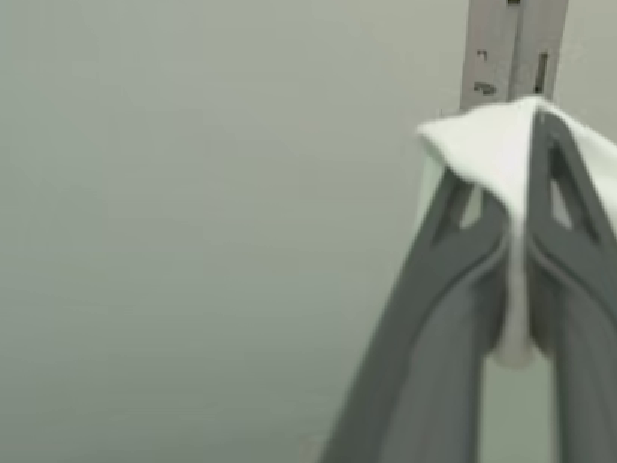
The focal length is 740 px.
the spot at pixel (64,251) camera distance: 0.626 m
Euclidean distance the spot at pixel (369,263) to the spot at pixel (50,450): 0.317 m
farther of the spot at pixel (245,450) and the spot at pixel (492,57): The spot at pixel (245,450)
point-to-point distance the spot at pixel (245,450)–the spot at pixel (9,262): 0.275 m
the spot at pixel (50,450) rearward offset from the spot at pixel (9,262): 0.101 m
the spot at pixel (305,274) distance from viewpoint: 0.655 m
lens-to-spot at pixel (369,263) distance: 0.653 m
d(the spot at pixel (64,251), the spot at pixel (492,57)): 0.363 m
